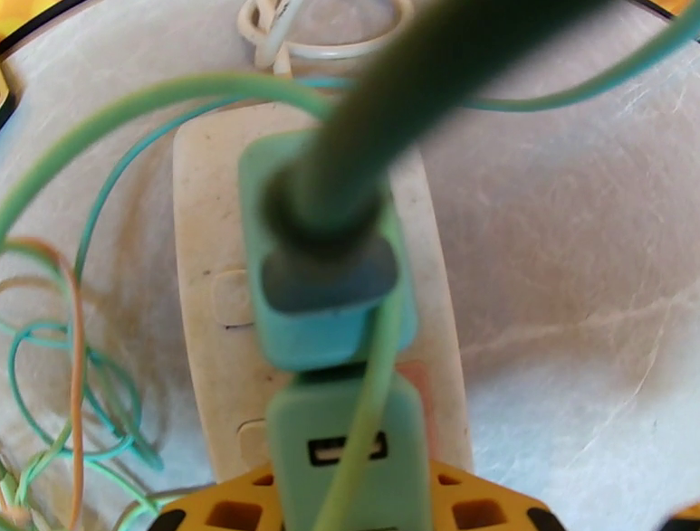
Operator: Taking 49 millimetres as the threshold, is point (433, 411) beyond it from the camera?
A) Yes B) No
Robot: A
Operator: Point (457, 144) closer than point (232, 466)?
A) No B) Yes
Robot: A
Operator: Tell me the distance from the camera to point (236, 148).
A) 105 millimetres B) 69 millimetres
Robot: A
